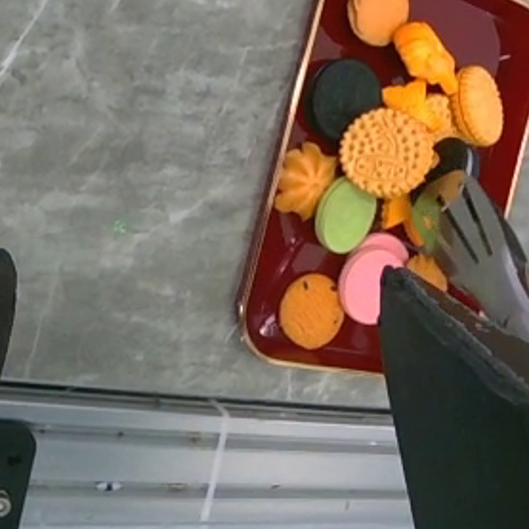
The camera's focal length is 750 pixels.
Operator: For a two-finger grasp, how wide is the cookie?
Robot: Something like 2.0 in.
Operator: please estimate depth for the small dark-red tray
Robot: I'd estimate 16.3 in.
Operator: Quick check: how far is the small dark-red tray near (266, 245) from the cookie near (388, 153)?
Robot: roughly 3.3 in
